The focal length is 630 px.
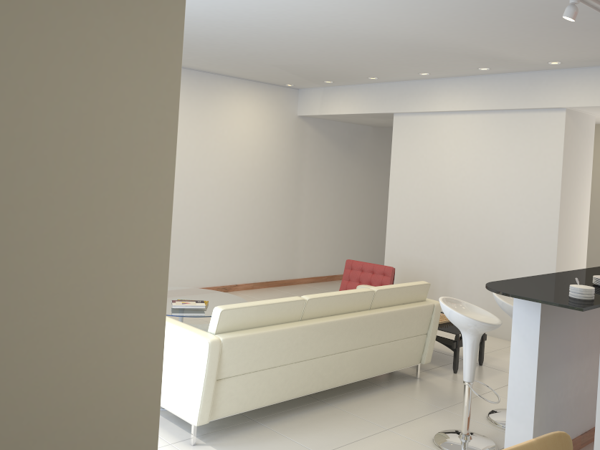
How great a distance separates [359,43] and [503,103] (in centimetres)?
223

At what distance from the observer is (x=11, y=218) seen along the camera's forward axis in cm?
176

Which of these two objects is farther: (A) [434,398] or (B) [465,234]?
(B) [465,234]

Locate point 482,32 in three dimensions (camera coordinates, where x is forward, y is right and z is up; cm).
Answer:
(549, 163, 171)

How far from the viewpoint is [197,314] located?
6309mm

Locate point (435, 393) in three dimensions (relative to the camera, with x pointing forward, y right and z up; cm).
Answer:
(564, 118, -146)

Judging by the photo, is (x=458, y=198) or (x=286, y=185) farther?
(x=286, y=185)

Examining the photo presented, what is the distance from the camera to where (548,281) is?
14.2 feet

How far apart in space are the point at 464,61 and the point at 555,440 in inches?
205

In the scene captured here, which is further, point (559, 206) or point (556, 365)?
point (559, 206)

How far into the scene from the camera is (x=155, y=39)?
1979mm

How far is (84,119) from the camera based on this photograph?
6.10 ft

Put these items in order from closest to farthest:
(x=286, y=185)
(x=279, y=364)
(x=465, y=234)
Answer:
(x=279, y=364) → (x=465, y=234) → (x=286, y=185)

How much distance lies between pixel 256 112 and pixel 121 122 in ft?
25.6

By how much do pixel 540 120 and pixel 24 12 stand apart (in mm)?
6602

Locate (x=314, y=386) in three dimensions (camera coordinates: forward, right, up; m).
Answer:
(5.00, 0.11, -1.24)

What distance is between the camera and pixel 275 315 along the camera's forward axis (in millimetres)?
4616

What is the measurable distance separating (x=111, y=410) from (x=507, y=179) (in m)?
6.44

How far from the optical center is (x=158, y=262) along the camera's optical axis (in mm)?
2082

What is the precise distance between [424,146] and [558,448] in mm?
6278

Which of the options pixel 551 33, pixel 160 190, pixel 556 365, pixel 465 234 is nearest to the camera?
pixel 160 190

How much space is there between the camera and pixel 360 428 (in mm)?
4777

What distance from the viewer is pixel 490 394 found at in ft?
18.7
